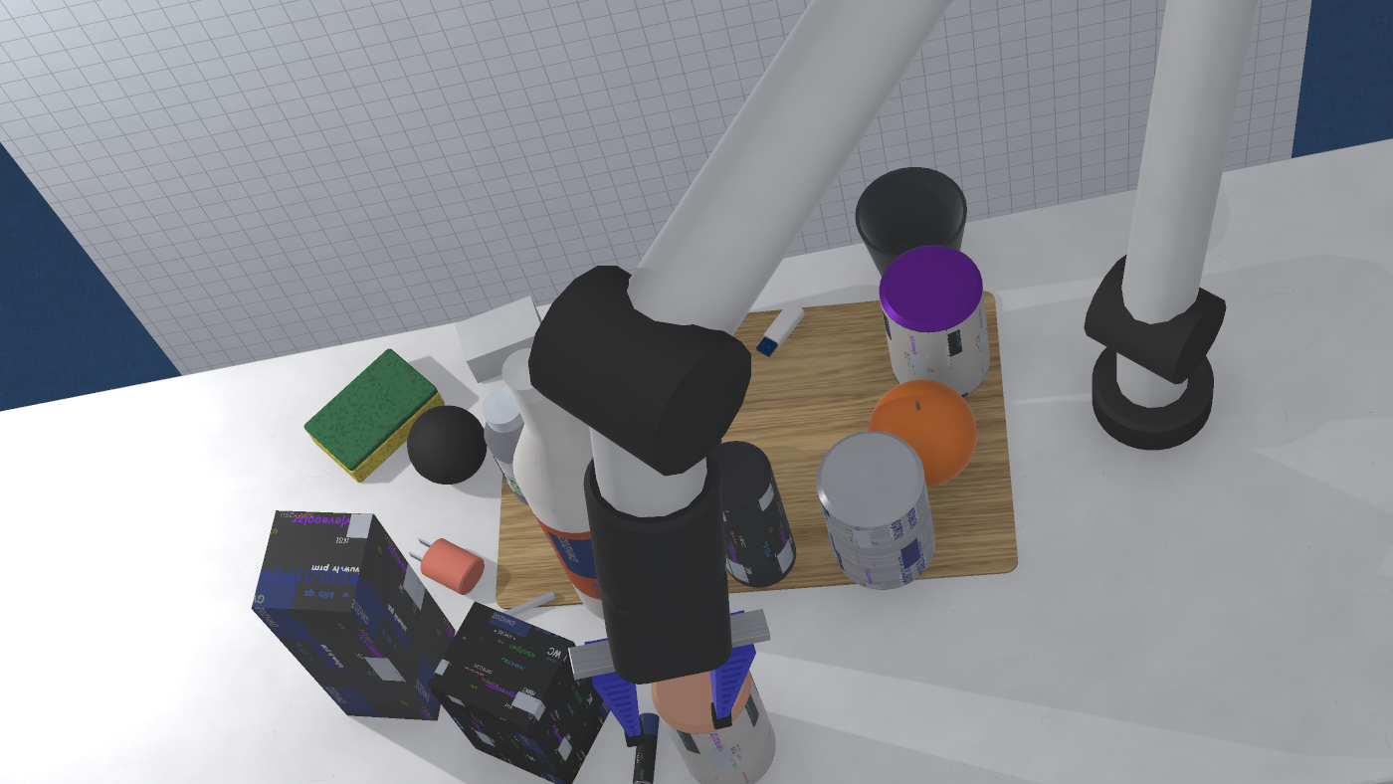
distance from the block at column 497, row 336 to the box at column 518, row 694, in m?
0.35 meters

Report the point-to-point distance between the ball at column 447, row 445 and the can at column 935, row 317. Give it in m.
0.38 meters

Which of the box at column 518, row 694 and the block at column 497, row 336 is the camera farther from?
the block

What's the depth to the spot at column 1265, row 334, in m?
1.49 meters

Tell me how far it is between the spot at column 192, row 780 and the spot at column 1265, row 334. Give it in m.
0.86 meters

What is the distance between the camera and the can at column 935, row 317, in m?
1.42 meters

